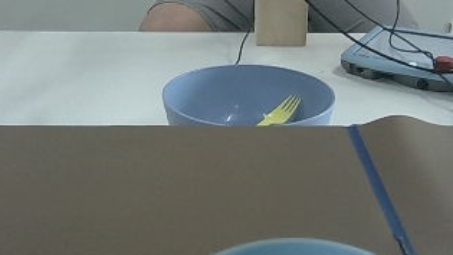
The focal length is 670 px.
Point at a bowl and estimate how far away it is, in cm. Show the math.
Pixel: (225, 94)
Opposite edges: (163, 95), (334, 95)
Apparent span = 334 - 163 = 171 px
Physical span ≈ 19.6 cm
Distance = focal length × physical span / apparent span = 670 × 19.6 / 171 = 76.8 cm
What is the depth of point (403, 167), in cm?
58.4
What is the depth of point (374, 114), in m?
0.947
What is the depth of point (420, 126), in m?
0.657
